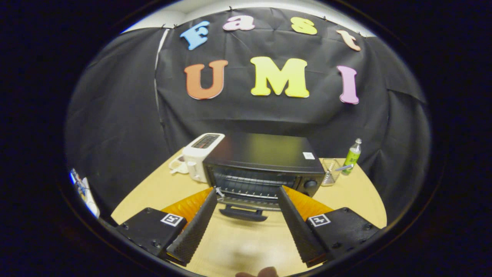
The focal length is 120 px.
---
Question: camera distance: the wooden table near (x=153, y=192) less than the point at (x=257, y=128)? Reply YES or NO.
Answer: YES

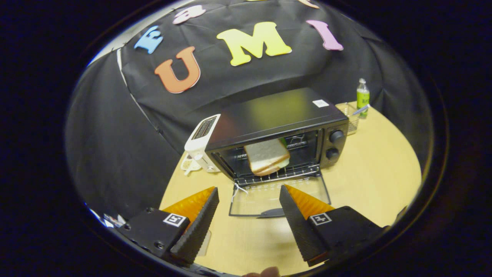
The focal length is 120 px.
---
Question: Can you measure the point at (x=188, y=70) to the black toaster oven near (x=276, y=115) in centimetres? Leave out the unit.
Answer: 63.4

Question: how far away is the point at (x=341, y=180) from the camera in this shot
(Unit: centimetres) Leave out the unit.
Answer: 26.7

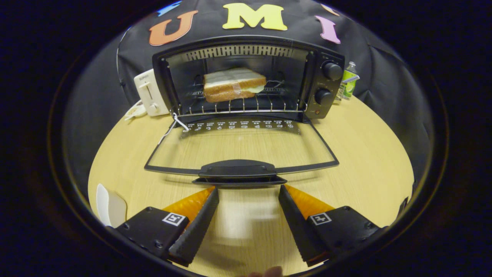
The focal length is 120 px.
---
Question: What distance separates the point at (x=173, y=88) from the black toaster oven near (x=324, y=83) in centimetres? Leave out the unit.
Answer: 28.9

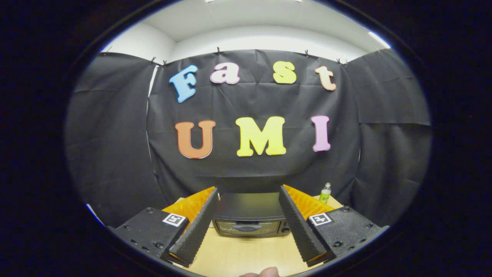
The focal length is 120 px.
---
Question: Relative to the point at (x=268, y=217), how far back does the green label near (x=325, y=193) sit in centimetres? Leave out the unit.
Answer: 16.2

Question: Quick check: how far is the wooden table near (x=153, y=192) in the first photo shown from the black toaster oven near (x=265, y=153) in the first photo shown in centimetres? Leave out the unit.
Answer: 50.5

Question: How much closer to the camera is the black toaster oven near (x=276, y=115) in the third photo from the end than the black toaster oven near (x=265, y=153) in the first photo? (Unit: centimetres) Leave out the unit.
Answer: 5.5

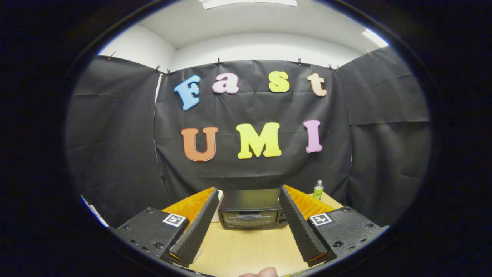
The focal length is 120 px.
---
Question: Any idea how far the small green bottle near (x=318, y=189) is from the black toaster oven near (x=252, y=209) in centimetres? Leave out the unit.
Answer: 47.0

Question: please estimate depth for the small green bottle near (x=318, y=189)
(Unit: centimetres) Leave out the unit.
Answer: 64.9

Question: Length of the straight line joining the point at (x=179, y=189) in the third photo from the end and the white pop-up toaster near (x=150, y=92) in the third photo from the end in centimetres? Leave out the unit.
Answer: 29.1

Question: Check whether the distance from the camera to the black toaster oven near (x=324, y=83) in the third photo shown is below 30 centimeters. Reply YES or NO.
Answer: YES

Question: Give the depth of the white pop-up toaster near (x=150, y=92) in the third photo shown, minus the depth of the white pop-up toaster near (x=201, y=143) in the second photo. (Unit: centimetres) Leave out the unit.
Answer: -15.3

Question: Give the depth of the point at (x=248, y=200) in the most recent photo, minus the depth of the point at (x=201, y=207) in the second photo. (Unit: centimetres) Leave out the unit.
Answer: 47.2

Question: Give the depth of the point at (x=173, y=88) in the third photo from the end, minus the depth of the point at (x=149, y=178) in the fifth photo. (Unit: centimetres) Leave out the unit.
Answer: -50.6

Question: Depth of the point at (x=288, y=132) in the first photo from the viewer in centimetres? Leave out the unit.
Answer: 75.1

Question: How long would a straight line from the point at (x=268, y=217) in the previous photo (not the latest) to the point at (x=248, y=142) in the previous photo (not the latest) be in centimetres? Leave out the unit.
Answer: 58.0

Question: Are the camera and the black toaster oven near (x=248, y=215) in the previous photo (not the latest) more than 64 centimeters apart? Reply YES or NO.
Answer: NO

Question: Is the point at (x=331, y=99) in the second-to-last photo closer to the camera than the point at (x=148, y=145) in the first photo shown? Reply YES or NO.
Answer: NO

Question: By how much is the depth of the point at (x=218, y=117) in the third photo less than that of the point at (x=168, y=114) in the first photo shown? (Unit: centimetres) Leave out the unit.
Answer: 50.6

